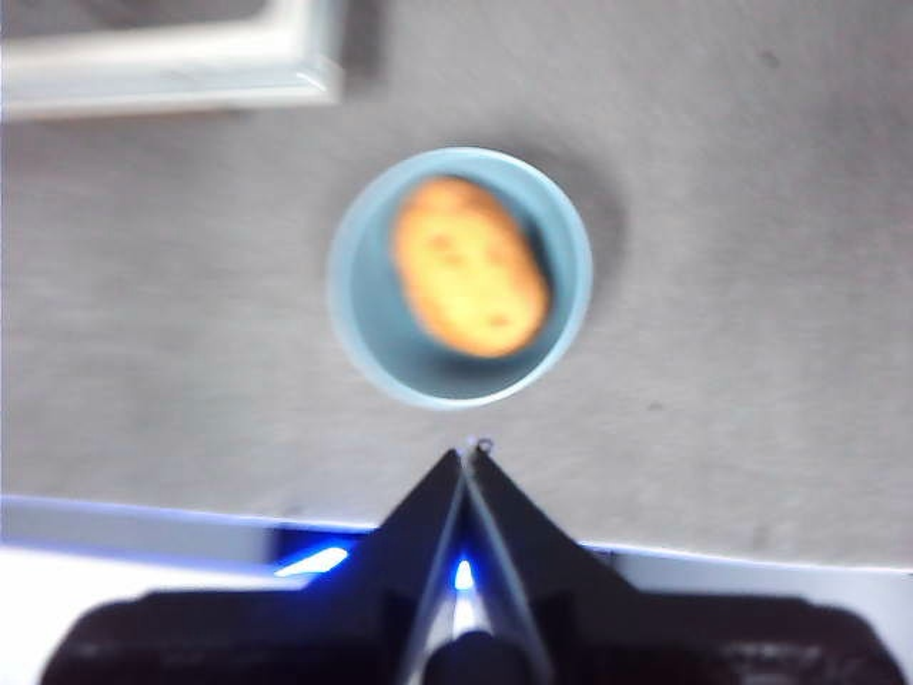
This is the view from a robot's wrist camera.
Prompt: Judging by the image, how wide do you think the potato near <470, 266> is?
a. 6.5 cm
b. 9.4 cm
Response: a

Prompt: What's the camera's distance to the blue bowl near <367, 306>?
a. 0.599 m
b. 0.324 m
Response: b

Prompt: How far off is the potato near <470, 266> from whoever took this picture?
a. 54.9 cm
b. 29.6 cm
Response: b

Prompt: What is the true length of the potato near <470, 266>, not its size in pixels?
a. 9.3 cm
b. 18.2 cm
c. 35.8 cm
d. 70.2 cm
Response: a

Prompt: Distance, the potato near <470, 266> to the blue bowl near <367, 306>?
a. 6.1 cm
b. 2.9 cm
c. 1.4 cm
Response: a

